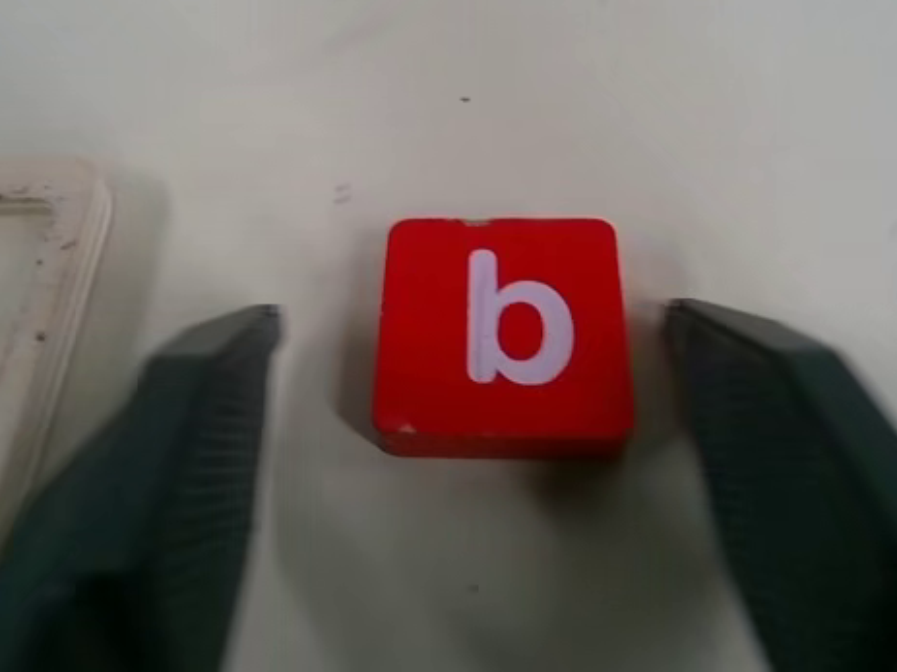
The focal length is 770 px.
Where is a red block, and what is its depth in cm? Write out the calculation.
Position in the image: (500, 330)
Endpoints: (380, 338), (626, 338)
Size in pixels = 626 - 380 = 246 px
Physical size ~ 3.1 cm
Distance = focal length * physical size / size in pixels = 770 * 3.1 / 246 = 9.7 cm
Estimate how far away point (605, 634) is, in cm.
8.5
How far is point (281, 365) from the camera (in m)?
0.104
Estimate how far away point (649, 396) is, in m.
0.101
